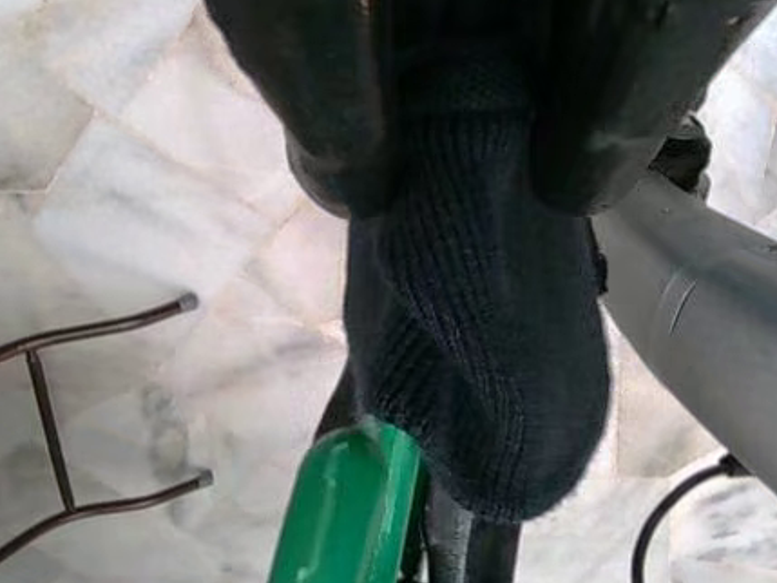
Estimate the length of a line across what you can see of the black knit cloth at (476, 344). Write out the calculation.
Physical size ≈ 5.8 cm
Opposite edges: (461, 56), (485, 517)
Size in pixels = sqrt((485 - 461)^2 + (517 - 56)^2) = 462 px
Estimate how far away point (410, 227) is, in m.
0.082
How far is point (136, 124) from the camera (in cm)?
95.2
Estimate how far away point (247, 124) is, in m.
0.938
